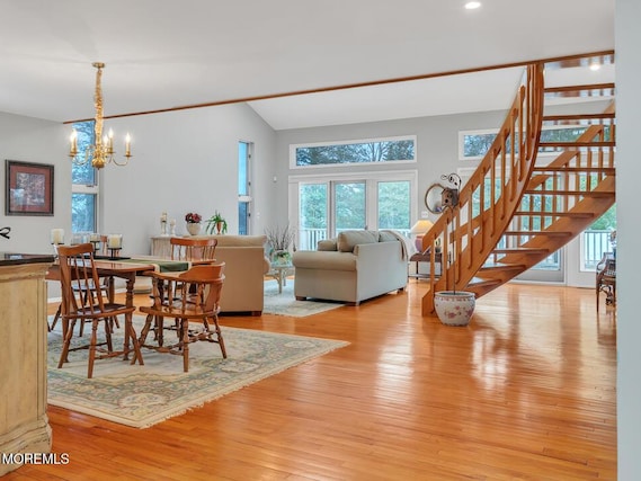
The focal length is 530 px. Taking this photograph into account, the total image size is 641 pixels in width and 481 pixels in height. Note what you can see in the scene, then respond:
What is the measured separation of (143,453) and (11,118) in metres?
5.64

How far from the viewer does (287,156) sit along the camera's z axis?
1152cm

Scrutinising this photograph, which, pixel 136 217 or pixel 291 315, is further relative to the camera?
pixel 136 217

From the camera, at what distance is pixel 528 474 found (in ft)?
6.93

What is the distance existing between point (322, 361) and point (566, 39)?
294 centimetres

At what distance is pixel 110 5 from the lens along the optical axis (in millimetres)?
3318

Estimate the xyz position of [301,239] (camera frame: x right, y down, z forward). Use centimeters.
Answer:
(-41, -2, 1138)

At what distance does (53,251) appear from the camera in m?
6.76

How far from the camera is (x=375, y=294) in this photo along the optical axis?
711 centimetres

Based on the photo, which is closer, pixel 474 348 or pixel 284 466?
pixel 284 466

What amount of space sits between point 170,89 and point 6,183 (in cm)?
261

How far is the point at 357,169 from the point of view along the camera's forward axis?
10.7 meters

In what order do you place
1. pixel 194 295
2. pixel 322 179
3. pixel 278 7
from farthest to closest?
pixel 322 179, pixel 194 295, pixel 278 7

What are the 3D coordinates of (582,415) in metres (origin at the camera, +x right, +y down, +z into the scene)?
(1.38, 0.92, 2.81)

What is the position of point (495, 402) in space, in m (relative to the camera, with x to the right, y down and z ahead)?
(0.98, 0.92, 3.02)

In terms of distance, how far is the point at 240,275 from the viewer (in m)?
5.74

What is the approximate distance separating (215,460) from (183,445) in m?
0.23

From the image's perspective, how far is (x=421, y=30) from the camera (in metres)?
3.75

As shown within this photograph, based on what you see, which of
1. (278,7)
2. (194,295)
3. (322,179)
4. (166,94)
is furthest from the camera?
(322,179)

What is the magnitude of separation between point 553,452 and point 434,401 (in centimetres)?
79

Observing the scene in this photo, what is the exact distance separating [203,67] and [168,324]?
2.53 m

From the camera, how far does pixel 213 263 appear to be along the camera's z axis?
459cm

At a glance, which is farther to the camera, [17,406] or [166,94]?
[166,94]
